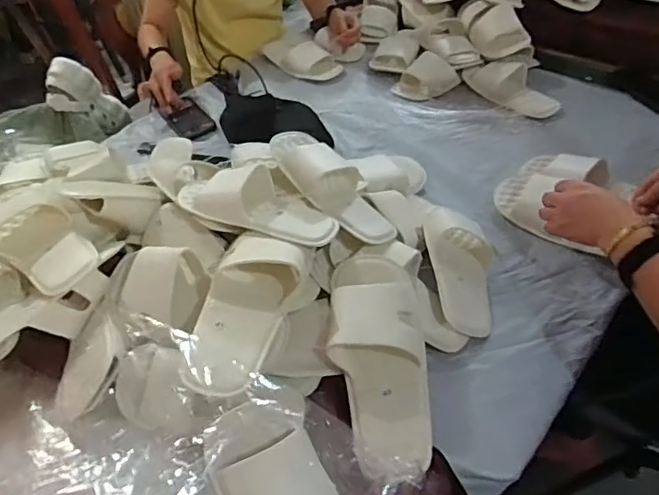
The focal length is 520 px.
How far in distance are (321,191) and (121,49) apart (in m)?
0.987

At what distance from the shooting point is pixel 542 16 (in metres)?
1.185

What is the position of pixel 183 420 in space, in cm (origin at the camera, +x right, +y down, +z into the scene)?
(-16.8, 19.9, 60.2)

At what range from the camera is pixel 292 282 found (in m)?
0.671

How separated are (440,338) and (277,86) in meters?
0.699

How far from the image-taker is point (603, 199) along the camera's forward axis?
2.039 feet

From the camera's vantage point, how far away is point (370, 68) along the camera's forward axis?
1132mm

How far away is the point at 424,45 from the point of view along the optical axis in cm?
117.7

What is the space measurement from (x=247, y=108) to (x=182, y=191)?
0.347 metres

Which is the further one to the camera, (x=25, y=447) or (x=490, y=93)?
(x=490, y=93)

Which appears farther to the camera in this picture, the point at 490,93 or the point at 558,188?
the point at 490,93

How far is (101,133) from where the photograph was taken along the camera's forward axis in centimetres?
120.9

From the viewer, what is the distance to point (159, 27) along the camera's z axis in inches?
46.57

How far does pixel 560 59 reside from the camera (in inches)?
45.54

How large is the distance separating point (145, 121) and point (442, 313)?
2.494 ft

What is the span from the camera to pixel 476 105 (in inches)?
40.27

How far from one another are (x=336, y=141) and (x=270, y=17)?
1.553 feet

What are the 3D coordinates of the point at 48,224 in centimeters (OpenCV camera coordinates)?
(-39.7, -3.2, 73.7)

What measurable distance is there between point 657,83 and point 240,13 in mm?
897

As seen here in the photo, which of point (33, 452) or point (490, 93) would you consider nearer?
point (33, 452)

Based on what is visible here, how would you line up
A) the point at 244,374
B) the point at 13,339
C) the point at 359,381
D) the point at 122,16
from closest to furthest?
1. the point at 244,374
2. the point at 359,381
3. the point at 13,339
4. the point at 122,16

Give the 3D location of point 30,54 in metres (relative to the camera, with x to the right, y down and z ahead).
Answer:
(-1.412, -0.909, 2.456)

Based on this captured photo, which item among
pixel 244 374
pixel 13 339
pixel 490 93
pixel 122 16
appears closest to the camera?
pixel 244 374
